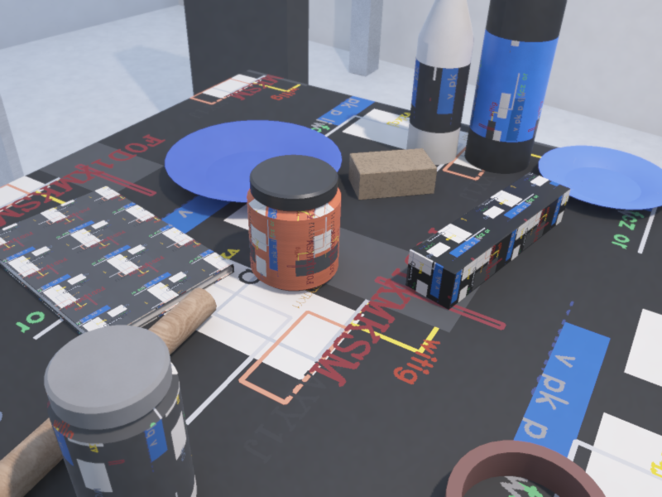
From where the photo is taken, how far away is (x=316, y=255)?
51.6 centimetres

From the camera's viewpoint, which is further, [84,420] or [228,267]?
[228,267]

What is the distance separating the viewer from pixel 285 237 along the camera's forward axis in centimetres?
50.0

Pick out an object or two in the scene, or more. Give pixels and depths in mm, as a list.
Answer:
- box (391, 173): 654 mm

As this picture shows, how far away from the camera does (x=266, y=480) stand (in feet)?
1.27

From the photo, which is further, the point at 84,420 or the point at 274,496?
the point at 274,496

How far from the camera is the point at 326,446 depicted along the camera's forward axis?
1.347 ft

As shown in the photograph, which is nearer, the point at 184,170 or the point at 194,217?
the point at 194,217

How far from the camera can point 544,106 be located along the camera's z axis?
2.90 m

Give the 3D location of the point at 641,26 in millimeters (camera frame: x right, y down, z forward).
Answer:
(1245, -887, 2519)

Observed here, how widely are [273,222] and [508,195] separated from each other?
0.801 feet

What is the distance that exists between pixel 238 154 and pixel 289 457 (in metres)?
0.42

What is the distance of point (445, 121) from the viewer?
70.3 centimetres

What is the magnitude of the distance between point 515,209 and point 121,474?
41.5 cm

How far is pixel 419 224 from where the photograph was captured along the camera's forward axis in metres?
0.63

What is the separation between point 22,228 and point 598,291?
0.53m

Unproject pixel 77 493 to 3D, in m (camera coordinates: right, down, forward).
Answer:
(-0.133, 0.128, 0.329)

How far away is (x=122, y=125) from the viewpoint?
2.61 meters
